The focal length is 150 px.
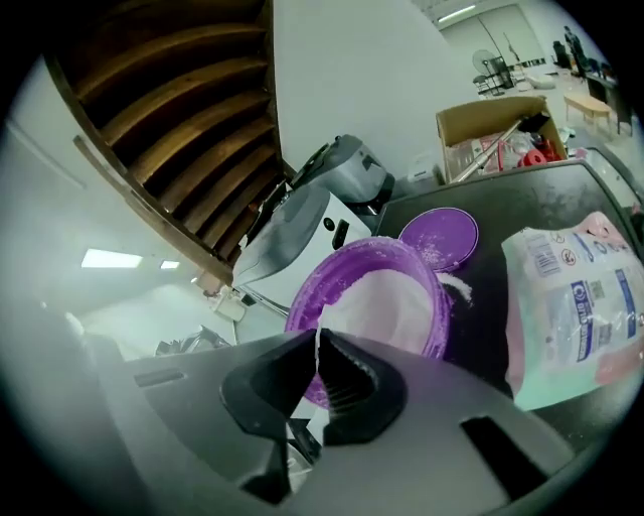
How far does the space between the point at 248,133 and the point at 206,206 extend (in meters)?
0.688

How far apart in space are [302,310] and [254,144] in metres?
1.631

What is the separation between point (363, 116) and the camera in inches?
34.36

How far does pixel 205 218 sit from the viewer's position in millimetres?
1022

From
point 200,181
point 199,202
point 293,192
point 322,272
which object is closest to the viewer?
point 322,272

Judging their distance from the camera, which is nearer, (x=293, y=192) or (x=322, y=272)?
(x=322, y=272)

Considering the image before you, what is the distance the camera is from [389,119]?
0.815 m

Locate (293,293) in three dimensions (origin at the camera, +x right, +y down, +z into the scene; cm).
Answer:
(-10.3, 13.5, 51.7)

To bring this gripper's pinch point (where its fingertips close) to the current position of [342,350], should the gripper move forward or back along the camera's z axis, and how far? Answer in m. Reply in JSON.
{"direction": "back", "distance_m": 0.026}

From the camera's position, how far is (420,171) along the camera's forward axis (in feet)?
2.337

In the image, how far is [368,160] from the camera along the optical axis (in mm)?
894

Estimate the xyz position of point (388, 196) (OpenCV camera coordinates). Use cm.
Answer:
(46.6, -41.6, 98.1)

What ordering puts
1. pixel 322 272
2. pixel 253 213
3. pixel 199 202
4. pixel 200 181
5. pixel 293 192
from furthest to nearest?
1. pixel 253 213
2. pixel 199 202
3. pixel 200 181
4. pixel 293 192
5. pixel 322 272

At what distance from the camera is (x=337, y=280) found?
0.203 m

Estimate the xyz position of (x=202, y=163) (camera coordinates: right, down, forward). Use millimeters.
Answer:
(-847, -645, 808)

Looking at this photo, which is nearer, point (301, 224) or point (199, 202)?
point (301, 224)

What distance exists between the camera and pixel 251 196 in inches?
56.82

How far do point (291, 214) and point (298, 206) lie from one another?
4.2 cm

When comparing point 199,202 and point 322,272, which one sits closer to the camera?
point 322,272

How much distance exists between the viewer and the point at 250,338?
2.491 meters

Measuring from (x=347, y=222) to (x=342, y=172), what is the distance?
0.400m

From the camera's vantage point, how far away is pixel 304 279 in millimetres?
478

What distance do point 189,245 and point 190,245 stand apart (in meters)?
0.010

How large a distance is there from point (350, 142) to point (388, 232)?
2.592 feet

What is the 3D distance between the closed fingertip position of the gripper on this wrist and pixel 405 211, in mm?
410

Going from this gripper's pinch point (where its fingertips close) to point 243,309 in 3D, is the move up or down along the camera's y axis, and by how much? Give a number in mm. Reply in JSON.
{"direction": "down", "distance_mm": 1364}

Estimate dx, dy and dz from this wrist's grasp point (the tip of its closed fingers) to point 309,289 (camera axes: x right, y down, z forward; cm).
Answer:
(-1.1, -0.7, 9.3)
